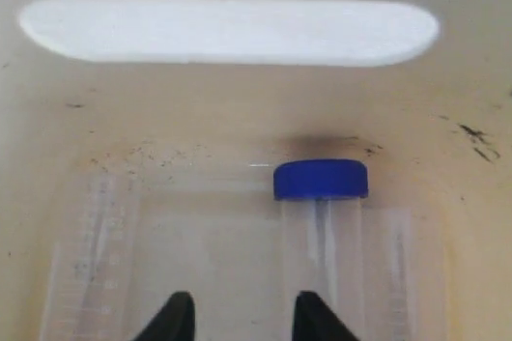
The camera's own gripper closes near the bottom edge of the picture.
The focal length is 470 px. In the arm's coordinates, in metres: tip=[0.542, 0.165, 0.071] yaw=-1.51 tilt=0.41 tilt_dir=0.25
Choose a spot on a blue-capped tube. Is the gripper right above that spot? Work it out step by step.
Blue-capped tube: at (320, 243)
Spot straight below the gripper: (258, 289)
Offset right in the picture ≈ 0.024 m
Offset up in the picture ≈ 0.019 m
Picture right, in the arm's axes = (cos(yaw), sin(yaw)) = (cos(-1.51), sin(-1.51)) = (0.061, -0.998)
Picture up, in the arm's axes = (-sin(yaw), cos(yaw)) = (0.998, 0.061)
Move = offset right · picture right + offset up · picture up = 0.024 · (0.061, -0.998) + 0.019 · (0.998, 0.061) = (0.020, -0.023) m
New position = tip + move = (0.542, 0.165) + (0.020, -0.023) = (0.562, 0.142) m
Length of the move = √(0.020² + (-0.023)²) = 0.030 m
Lined up (within 0.02 m)? 0.030 ≥ 0.02, so no
